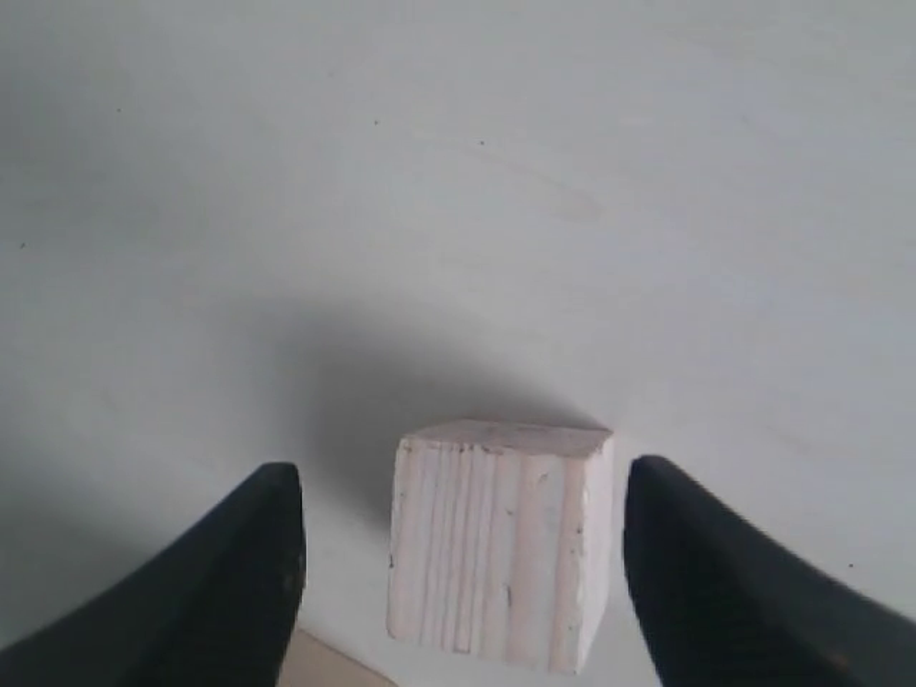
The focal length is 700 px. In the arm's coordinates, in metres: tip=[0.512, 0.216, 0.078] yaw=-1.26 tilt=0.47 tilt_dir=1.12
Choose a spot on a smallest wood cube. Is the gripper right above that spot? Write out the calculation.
Smallest wood cube: at (501, 518)
Spot straight below the gripper: (539, 444)
Error right in the picture ≈ -0.008 m
Error up in the picture ≈ -0.017 m
Picture right, in the arm's axes = (cos(yaw), sin(yaw)) = (cos(-1.26), sin(-1.26)) = (0.306, -0.952)
Picture up, in the arm's axes = (-sin(yaw), cos(yaw)) = (0.952, 0.306)
Move = error right × picture right + error up × picture up = -0.008 × (0.306, -0.952) + (-0.017) × (0.952, 0.306) = (-0.019, 0.002) m
Goal = tip + move = (0.512, 0.216) + (-0.019, 0.002) = (0.493, 0.218) m
Distance to move = √((-0.019)² + 0.002²) = 0.019 m
Lined up (within 0.02 m)? 0.019 < 0.02, so yes
